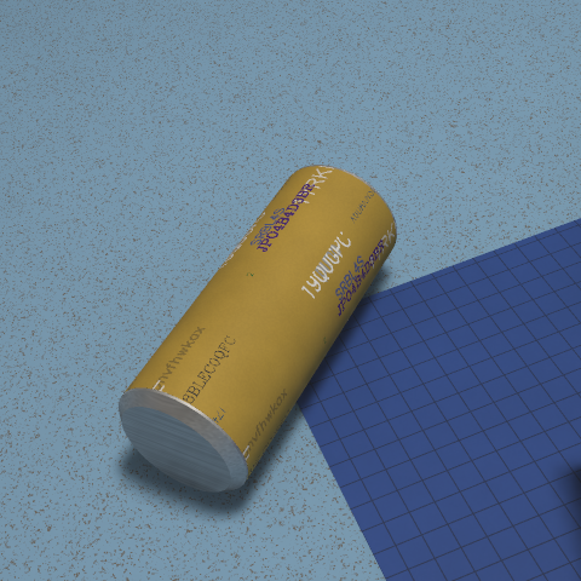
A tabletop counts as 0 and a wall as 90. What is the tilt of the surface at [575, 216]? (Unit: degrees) 4
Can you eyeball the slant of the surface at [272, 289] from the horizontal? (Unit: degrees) 21
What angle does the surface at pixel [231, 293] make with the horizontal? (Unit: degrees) 7
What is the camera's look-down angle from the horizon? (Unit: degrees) 46
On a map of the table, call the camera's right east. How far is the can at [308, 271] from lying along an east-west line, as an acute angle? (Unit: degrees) 62
